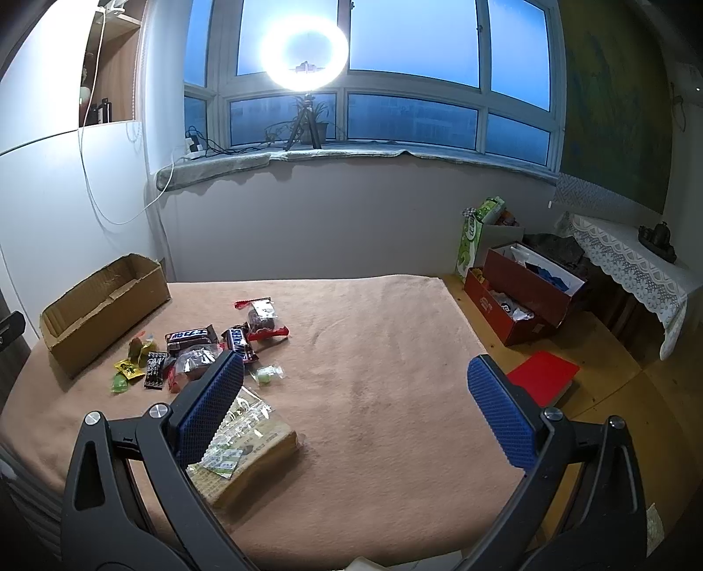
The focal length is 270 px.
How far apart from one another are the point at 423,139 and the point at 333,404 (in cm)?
158.2

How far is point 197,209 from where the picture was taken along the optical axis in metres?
0.78

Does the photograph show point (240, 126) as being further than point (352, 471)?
Yes

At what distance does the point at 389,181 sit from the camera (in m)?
0.80

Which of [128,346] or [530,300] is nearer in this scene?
[128,346]

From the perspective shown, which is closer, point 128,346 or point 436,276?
point 128,346

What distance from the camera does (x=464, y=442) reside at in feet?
0.70

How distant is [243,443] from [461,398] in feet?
0.73

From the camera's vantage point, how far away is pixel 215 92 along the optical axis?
110.0 cm

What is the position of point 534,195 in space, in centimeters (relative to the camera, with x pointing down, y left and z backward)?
(-32.3, -70.3, -84.9)

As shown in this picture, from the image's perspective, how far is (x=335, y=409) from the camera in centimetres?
25.4

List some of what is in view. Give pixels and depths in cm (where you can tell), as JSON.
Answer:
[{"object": "flat clear-wrapped pack", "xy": [246, 444]}, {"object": "red box", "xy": [523, 303], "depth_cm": 68.1}, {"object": "lace-covered side table", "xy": [628, 264]}, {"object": "red book", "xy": [543, 378], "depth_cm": 52.7}, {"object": "green bag", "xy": [477, 237], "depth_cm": 82.2}]

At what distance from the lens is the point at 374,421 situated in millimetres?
242

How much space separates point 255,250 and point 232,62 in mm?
1191

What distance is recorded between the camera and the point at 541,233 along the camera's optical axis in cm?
92.2

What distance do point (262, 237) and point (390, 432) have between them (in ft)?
2.47

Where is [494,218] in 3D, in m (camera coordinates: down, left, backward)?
(-0.204, -0.475, -0.807)

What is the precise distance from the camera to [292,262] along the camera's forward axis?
897 mm
